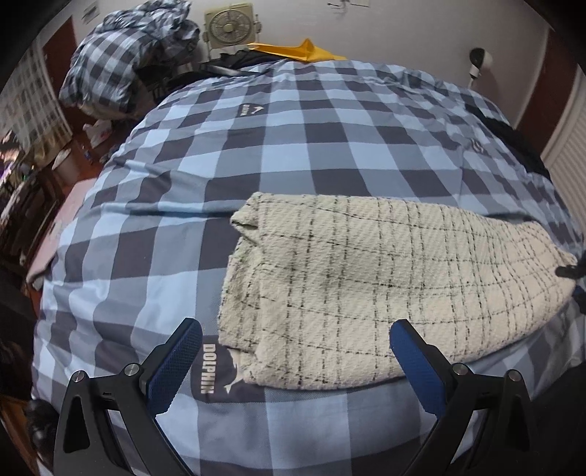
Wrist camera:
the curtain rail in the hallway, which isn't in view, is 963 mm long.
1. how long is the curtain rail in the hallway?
963 mm
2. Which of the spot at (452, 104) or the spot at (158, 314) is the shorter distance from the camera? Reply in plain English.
Should be the spot at (158, 314).
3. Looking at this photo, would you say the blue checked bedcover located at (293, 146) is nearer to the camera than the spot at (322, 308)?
no
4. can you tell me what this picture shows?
a robot gripper's two black fingers are over a checked bed cover with a cream, speckled piece of clothing lying on it, and there's a small fan and something orange at the far end.
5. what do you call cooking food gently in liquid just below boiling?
simmering
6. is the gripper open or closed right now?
it's open
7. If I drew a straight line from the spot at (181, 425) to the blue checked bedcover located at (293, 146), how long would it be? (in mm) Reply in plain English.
I get 442 millimetres.
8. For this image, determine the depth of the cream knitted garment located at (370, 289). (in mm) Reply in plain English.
The camera is 207 millimetres from the cream knitted garment located at (370, 289).
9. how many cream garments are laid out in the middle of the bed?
there's just one.
